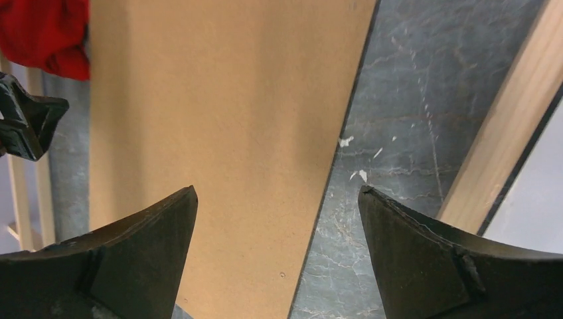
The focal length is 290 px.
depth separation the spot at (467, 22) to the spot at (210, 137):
10.4 cm
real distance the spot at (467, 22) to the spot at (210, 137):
19.4 cm
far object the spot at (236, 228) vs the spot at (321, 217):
the spot at (236, 228)
